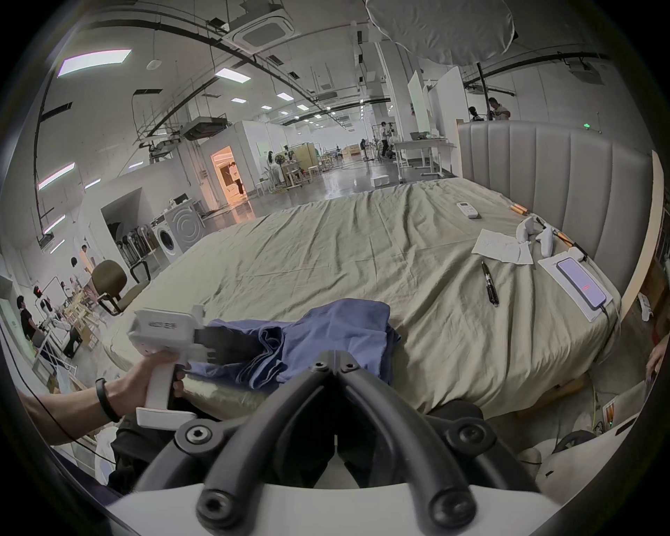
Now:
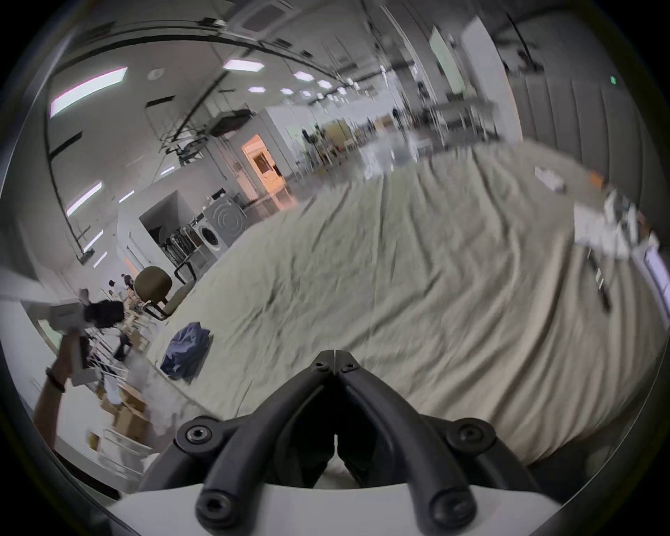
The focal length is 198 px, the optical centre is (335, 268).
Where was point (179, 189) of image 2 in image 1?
[143, 187]
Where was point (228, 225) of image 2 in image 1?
[185, 232]
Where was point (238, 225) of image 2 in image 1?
[195, 233]
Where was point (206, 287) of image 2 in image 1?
[162, 282]
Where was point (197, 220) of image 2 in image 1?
[157, 222]
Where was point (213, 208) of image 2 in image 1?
[174, 212]
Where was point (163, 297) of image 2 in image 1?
[117, 293]
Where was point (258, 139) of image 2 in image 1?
[228, 150]
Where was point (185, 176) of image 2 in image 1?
[151, 174]
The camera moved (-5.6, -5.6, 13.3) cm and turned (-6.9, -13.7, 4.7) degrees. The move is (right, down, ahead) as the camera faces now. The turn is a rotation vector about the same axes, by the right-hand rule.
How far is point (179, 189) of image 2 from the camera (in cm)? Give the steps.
Same point in image 1: (143, 187)
Lens distortion: too large to triangulate
Estimated depth ≈ 516.2 cm
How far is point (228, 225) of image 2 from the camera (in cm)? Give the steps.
Same point in image 1: (185, 232)
Lens distortion: too large to triangulate
Estimated depth ≈ 254.1 cm
